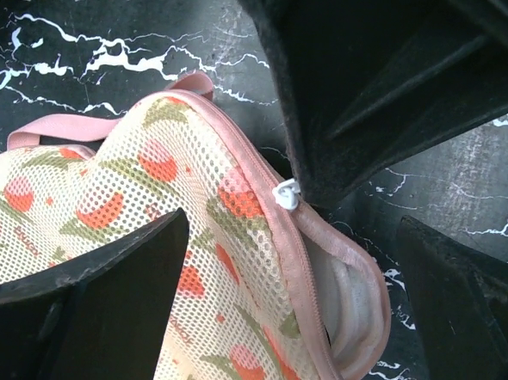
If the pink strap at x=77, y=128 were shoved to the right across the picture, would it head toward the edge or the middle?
The middle.
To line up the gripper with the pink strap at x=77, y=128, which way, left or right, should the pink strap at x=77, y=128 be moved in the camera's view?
Right.
